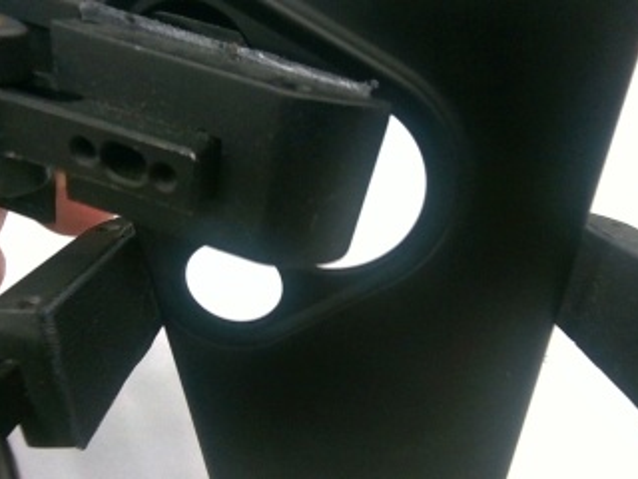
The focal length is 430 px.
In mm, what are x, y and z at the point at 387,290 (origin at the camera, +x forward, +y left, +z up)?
(78, -12, -9)

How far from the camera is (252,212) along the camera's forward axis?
54 millimetres

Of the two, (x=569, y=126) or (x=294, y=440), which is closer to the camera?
(x=569, y=126)

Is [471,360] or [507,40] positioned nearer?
[507,40]

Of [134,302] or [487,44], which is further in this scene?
[134,302]

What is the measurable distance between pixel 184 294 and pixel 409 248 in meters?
0.04

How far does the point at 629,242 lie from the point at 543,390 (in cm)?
13.8

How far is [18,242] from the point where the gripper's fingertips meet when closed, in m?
0.34

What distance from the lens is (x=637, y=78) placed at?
0.955 ft

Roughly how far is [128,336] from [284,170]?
0.05 meters

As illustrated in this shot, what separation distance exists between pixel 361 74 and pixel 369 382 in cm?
5.7

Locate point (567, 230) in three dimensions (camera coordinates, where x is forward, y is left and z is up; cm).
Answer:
(7.2, -4.2, 0.1)

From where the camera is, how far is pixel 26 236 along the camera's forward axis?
0.34m

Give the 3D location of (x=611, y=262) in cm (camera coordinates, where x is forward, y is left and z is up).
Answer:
(7.3, -5.0, -0.4)

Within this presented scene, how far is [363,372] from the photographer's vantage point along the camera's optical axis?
85 mm

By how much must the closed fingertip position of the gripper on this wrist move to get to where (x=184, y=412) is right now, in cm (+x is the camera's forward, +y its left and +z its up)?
(11.0, 7.9, -8.2)

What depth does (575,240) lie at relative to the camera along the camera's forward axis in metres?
0.07

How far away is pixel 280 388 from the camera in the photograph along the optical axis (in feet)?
0.29

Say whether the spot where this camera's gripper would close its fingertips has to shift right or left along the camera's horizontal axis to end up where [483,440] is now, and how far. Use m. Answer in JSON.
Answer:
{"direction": "right", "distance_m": 0.025}

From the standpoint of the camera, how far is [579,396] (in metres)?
0.18

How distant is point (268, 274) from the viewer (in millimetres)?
262

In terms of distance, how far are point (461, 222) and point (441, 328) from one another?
21mm

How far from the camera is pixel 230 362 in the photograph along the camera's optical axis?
89mm

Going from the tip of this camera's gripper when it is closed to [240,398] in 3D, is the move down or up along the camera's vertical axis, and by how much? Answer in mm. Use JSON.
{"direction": "down", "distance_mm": 27}

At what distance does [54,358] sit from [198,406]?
0.04 meters
